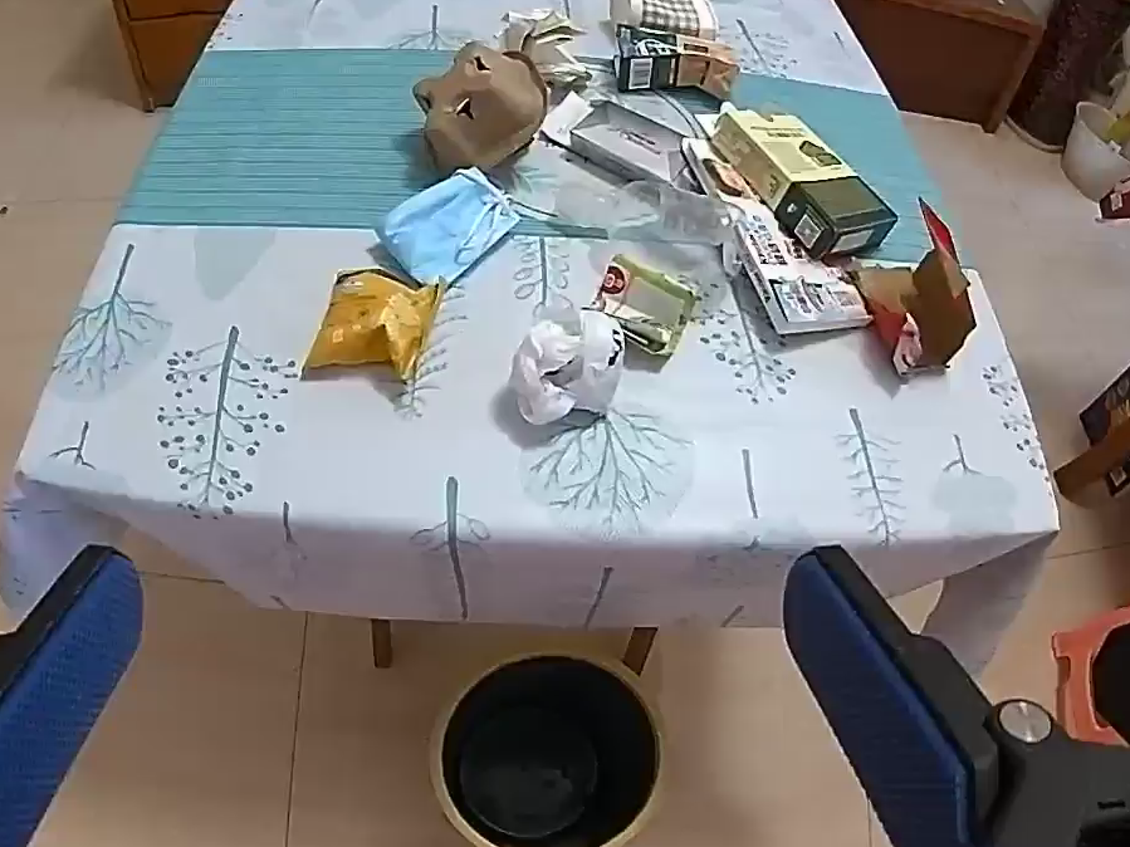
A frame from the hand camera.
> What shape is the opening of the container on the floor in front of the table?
Its opening is round.
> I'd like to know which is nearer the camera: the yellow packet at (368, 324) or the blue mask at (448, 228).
The yellow packet
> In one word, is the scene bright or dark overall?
Bright
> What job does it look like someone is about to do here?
Clearing rubbish off a table
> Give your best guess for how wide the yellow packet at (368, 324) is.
~62 mm
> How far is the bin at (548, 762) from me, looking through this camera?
~876 mm
